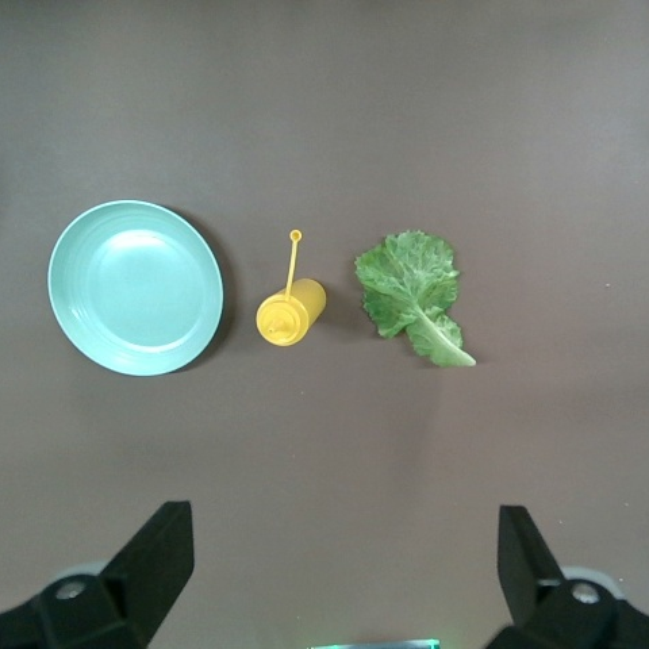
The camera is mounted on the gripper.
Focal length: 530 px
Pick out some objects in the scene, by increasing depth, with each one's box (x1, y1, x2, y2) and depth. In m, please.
- yellow plastic bottle: [257, 230, 326, 346], 0.462 m
- green lettuce leaf: [356, 231, 476, 366], 0.589 m
- turquoise plate: [49, 200, 223, 376], 0.606 m

